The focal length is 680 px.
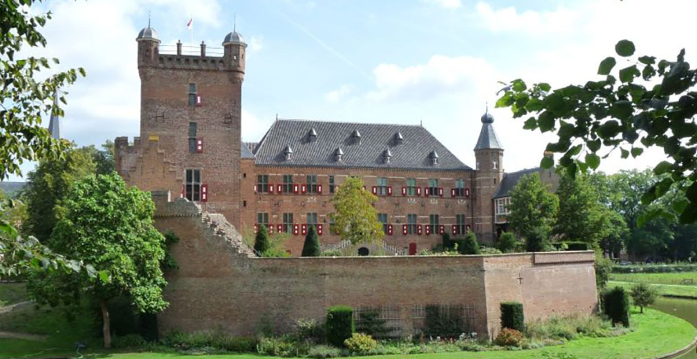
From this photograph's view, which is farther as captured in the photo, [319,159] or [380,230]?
[319,159]

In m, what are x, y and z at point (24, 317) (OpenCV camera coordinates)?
(-13.20, 5.61, 27.62)

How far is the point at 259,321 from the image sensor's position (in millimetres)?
25391

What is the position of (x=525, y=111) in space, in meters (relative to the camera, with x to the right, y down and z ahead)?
(1.07, -0.41, 4.08)

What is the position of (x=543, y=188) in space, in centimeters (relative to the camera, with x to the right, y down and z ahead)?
(1155, 54, 4019)

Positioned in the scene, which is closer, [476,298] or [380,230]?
[476,298]

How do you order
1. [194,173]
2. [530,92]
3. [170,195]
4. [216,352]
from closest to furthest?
[530,92] < [216,352] < [170,195] < [194,173]

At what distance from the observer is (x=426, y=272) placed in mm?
25609

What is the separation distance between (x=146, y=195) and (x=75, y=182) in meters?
2.49

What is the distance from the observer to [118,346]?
78.2 ft

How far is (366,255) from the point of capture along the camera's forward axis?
3959 cm

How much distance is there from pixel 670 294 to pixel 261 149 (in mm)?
27376

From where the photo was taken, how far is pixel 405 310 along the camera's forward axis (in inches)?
997

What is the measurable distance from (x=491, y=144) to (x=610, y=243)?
2667 cm

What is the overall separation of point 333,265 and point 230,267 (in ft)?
13.0

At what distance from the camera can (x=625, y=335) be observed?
27.0 meters

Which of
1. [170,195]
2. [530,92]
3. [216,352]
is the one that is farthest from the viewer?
[170,195]

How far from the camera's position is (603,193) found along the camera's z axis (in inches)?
2196

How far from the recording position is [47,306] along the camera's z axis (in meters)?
29.2

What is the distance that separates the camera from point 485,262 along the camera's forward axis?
2572 centimetres

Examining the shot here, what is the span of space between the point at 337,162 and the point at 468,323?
19724mm

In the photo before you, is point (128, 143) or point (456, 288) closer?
point (456, 288)

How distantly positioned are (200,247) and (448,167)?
2316 centimetres
